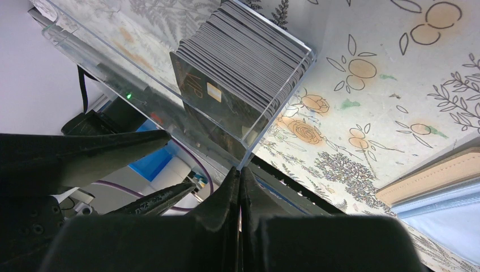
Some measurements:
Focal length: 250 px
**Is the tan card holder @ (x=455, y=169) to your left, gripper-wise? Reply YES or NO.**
NO.

